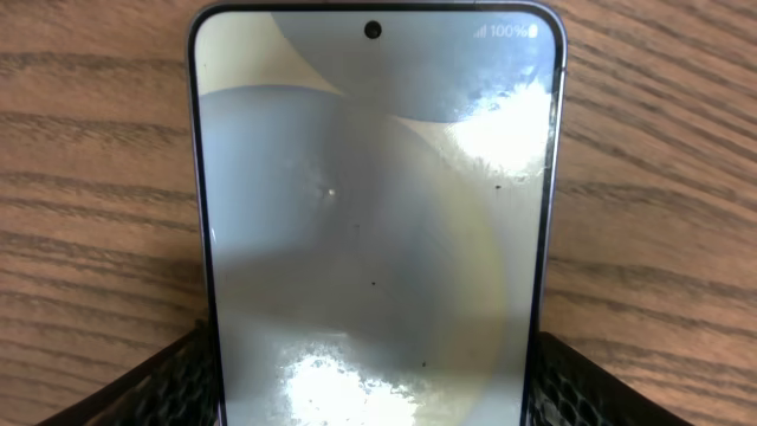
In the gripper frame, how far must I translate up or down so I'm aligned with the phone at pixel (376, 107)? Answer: Up 2.3 inches
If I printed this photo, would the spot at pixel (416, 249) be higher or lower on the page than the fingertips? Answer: Higher
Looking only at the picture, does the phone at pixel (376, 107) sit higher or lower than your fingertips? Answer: Higher
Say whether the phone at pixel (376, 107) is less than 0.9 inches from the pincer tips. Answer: No
